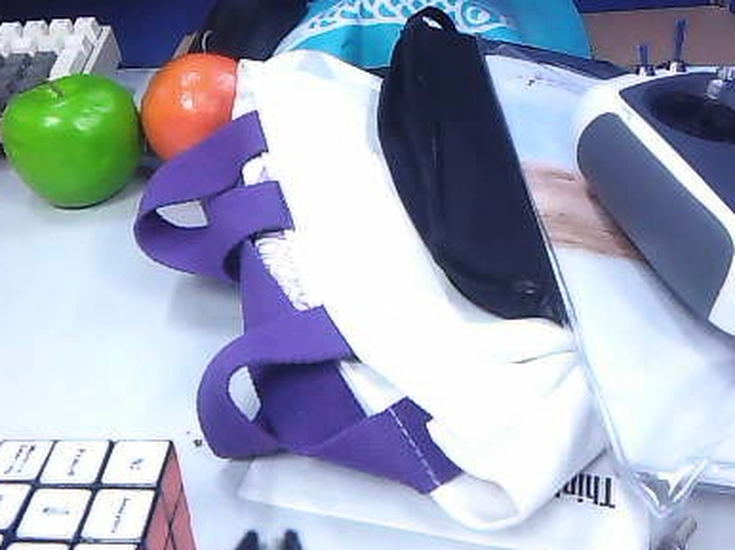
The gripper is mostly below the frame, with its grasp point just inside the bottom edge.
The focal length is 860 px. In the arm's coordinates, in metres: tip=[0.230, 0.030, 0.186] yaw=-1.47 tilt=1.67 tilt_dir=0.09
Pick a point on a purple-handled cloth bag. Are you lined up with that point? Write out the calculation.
Purple-handled cloth bag: at (377, 309)
Spot straight below the gripper: below the image
Error right in the image: about 0.008 m
Error up in the image: about 0.223 m
Image right, in the arm's axes = (cos(yaw), sin(yaw)) = (cos(-1.47), sin(-1.47)) = (0.101, -0.995)
Image up, in the arm's axes = (-sin(yaw), cos(yaw)) = (0.995, 0.101)
Move = error right * image right + error up * image up = 0.008 * (0.101, -0.995) + 0.223 * (0.995, 0.101) = (0.223, 0.015) m
Goal = tip + move = (0.230, 0.030) + (0.223, 0.015) = (0.453, 0.045) m
Length of the move = sqrt(0.223^2 + 0.015^2) = 0.224 m
Lined up (within 0.02 m)? 0.224 >= 0.02, so no
